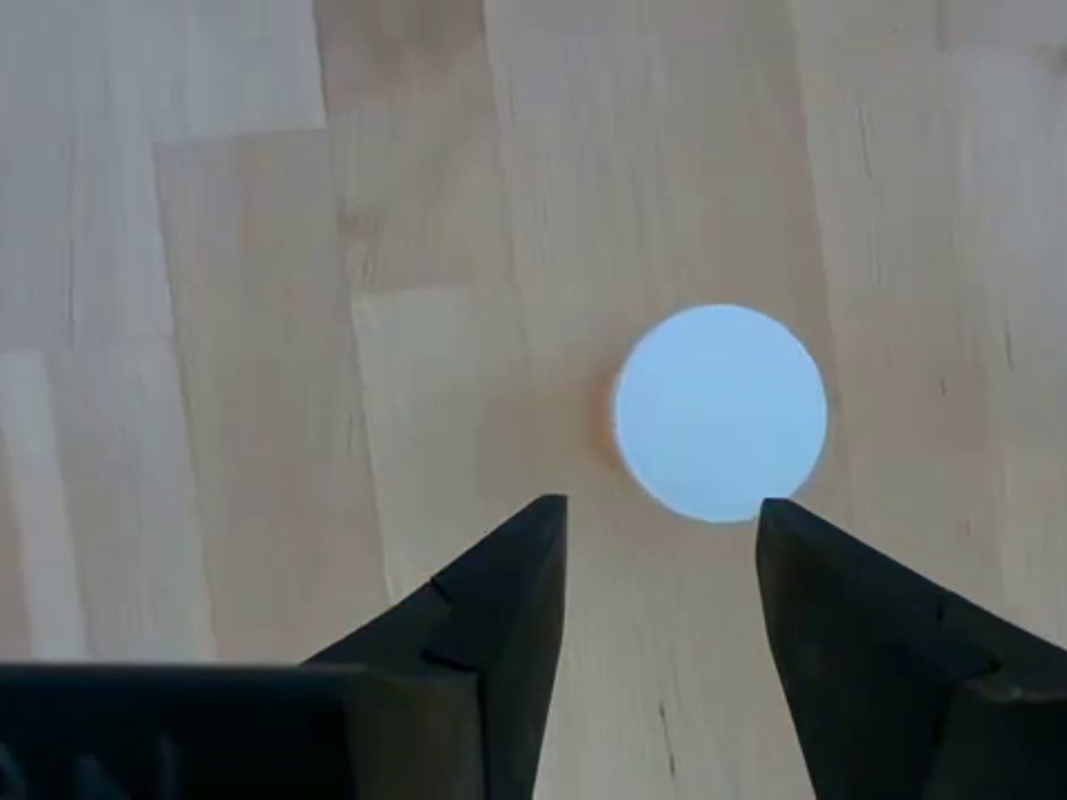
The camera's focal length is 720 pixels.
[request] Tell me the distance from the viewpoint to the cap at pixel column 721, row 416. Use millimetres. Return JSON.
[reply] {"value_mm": 145}
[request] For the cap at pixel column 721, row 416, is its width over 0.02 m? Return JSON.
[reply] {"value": true}
